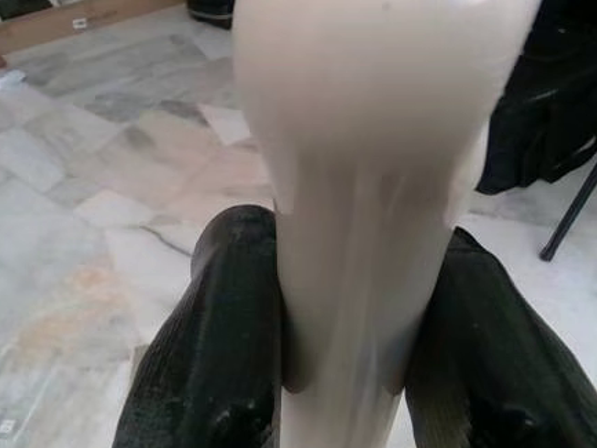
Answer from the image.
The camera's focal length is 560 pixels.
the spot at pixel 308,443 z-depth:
0.098 meters.
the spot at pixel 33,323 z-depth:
1.046 meters.
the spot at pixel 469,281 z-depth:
0.070 meters.
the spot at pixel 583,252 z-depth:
1.120 meters.
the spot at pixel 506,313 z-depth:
0.065 meters.
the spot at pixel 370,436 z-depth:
0.096 meters.
